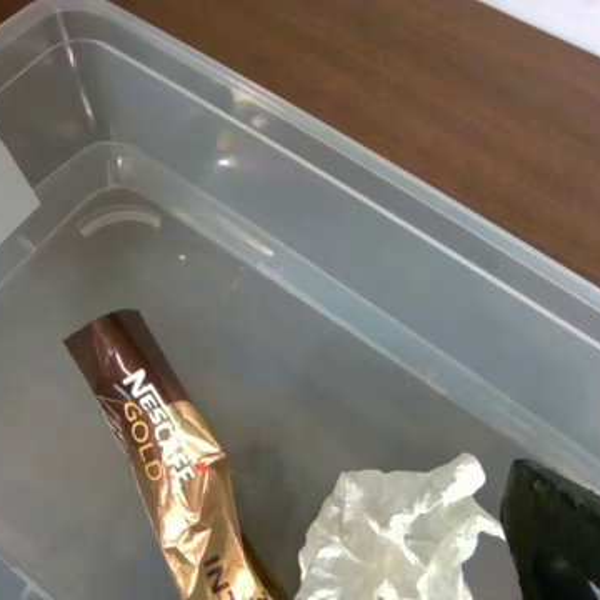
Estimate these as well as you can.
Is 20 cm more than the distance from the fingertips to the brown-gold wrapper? Yes.
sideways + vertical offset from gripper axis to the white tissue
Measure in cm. 5.1 cm right and 7.3 cm down to line up with the white tissue.
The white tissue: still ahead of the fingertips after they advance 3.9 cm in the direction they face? Yes.
